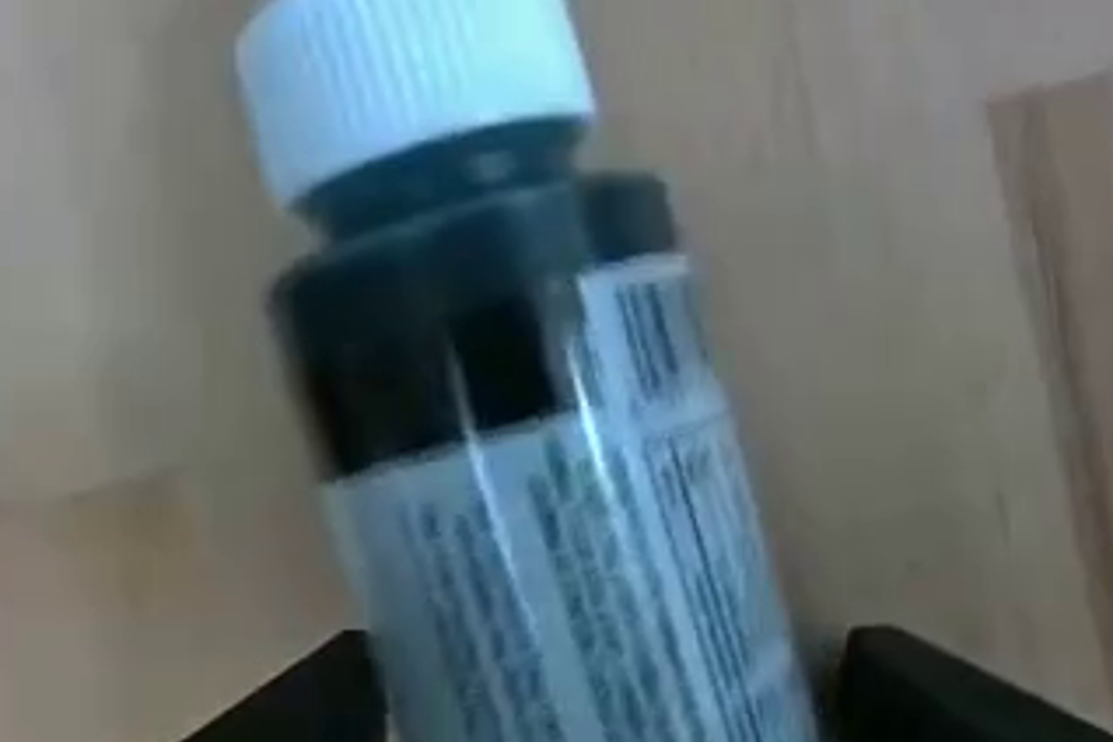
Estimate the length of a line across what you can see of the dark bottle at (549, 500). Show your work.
True span ~ 3.3 cm
Opposite edges: (343, 561), (736, 446)
Span in pixels = sqrt((736 - 343)**2 + (561 - 446)**2) = 409 px
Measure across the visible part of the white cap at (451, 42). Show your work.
True span ~ 2.7 cm
Opposite edges: (245, 102), (565, 10)
Span in pixels = sqrt((565 - 245)**2 + (102 - 10)**2) = 333 px
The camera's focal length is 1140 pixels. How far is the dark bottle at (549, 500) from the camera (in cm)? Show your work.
Distance from the camera = focal length * true span / span in pixels = 1140 * 3.3 / 409 = 9.2 cm
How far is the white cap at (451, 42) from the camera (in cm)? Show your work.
Distance from the camera = focal length * true span / span in pixels = 1140 * 2.7 / 333 = 9.2 cm
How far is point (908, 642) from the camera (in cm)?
9.9
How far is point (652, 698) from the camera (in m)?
0.086
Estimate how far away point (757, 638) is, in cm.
9.1
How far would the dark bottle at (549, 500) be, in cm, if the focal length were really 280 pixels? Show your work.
Distance from the camera = focal length * true span / span in pixels = 280 * 3.3 / 409 = 2.3 cm
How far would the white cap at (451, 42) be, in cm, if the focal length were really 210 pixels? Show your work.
Distance from the camera = focal length * true span / span in pixels = 210 * 2.7 / 333 = 1.7 cm
